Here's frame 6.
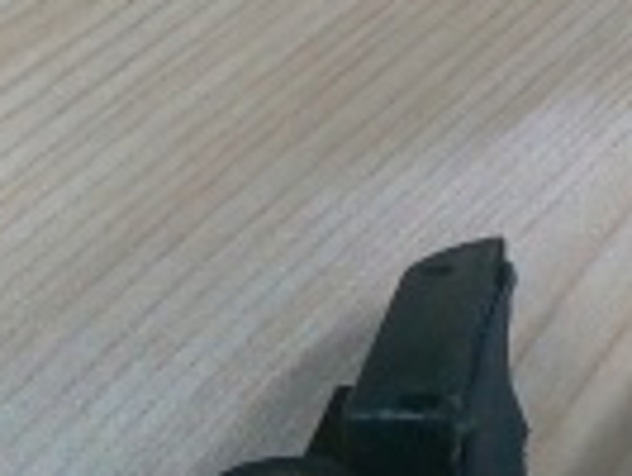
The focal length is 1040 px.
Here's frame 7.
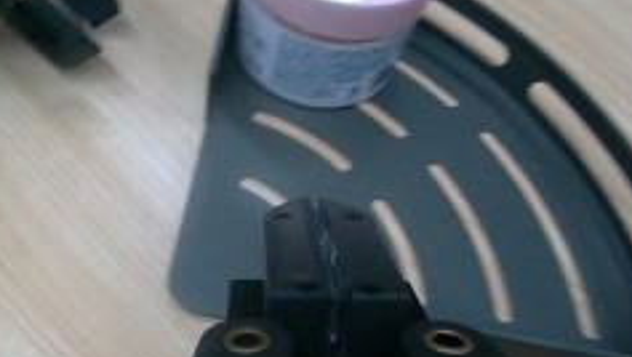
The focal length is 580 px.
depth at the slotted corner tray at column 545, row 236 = 298 millimetres
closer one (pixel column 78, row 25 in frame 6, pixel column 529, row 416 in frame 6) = pixel column 529, row 416 in frame 6
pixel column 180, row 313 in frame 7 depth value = 239 millimetres
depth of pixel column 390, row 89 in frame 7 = 332 millimetres
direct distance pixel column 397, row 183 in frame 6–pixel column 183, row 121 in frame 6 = 26 millimetres
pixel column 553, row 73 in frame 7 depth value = 313 millimetres
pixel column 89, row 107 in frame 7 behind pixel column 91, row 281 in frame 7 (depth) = 47 millimetres
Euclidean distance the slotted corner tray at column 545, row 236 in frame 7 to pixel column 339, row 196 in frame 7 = 104 millimetres
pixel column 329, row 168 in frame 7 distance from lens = 295 millimetres
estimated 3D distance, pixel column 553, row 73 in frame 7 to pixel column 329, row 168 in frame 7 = 125 millimetres
